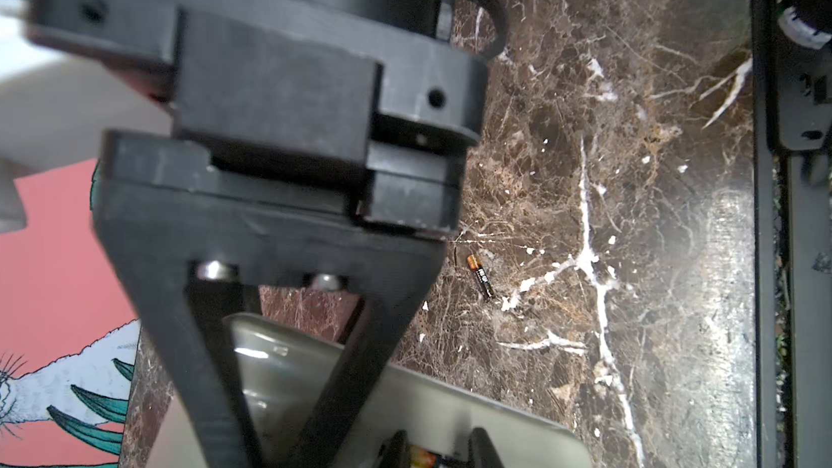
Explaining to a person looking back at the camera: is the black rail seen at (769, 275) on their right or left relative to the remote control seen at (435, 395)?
left
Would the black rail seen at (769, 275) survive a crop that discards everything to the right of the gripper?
no
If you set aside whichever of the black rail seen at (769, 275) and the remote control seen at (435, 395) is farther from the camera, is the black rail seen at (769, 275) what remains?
no
